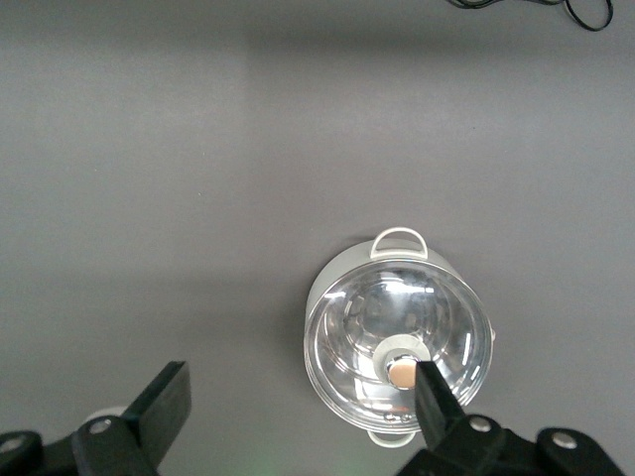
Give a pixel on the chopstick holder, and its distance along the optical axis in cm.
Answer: chopstick holder not visible
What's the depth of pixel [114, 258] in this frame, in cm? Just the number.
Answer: 60.4
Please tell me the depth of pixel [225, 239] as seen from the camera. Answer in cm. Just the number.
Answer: 59.5
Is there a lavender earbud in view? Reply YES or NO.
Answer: NO
